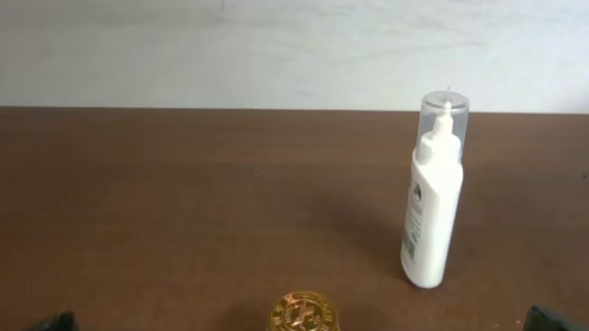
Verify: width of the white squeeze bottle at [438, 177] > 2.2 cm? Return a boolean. True
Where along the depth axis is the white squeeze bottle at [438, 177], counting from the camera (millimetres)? Approximately 296 mm.
